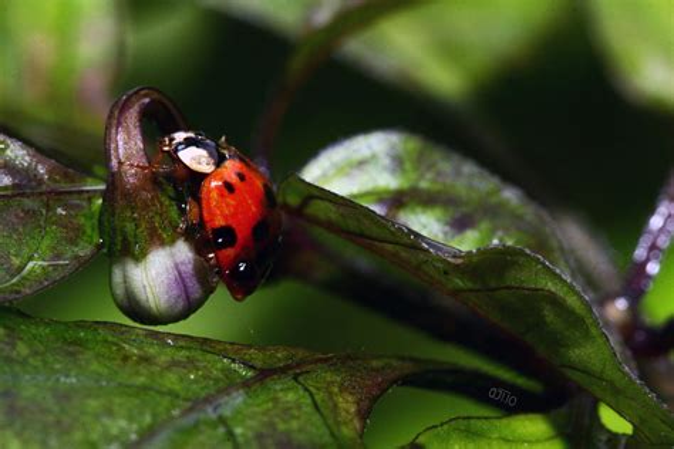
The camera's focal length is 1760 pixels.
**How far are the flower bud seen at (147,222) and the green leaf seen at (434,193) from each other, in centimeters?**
1.5

